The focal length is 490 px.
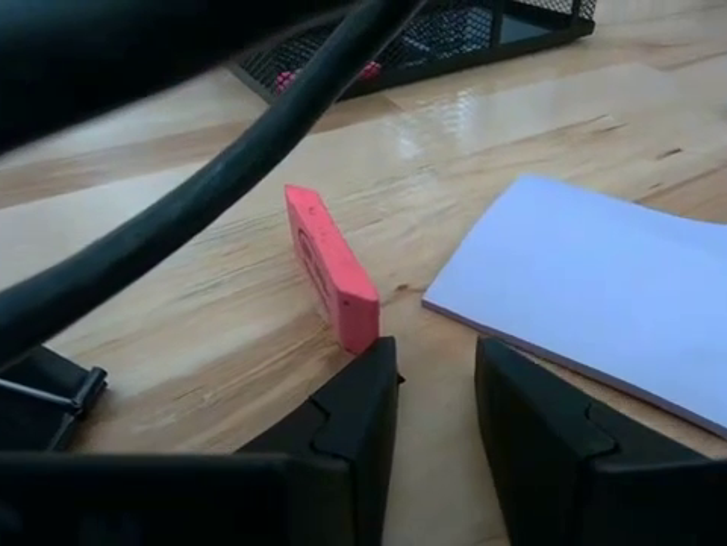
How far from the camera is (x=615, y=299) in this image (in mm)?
106

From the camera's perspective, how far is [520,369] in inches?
3.34

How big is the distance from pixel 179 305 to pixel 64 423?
1.36 inches

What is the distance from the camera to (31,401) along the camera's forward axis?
98 millimetres

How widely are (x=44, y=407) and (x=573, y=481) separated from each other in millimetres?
95

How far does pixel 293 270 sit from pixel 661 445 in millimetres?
92

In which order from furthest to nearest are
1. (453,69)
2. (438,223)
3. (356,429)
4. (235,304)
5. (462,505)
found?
1. (453,69)
2. (438,223)
3. (235,304)
4. (462,505)
5. (356,429)

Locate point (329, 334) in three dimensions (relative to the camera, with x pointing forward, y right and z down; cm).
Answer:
(11.3, -0.8, 1.4)

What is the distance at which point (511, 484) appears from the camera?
8.0 cm

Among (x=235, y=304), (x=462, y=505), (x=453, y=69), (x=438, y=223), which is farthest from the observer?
(x=453, y=69)

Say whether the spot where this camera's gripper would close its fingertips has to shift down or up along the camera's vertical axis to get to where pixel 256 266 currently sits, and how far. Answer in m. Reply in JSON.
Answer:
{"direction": "up", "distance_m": 0.022}

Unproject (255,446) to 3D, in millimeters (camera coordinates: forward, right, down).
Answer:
(63, -14, 22)

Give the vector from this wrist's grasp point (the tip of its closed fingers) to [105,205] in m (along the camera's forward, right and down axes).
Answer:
(0.046, -0.096, -0.041)

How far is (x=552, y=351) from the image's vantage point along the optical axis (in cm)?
9.9

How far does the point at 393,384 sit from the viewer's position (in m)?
0.091

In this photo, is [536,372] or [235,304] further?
[235,304]

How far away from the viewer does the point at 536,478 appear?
0.225 feet

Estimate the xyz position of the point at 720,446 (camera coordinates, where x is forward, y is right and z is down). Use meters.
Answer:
(0.083, 0.064, 0.031)

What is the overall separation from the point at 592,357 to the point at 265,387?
0.067m

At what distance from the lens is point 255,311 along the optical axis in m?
0.118

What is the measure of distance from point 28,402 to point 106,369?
0.015m

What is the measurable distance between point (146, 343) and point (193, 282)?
0.019 m

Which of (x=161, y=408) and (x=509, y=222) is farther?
(x=509, y=222)

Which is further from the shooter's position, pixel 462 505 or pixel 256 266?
pixel 256 266

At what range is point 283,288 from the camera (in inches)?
4.85

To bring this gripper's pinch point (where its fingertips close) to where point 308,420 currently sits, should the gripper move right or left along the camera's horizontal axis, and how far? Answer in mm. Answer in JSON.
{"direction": "left", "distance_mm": 24}

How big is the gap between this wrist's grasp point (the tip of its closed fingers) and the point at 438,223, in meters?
0.047
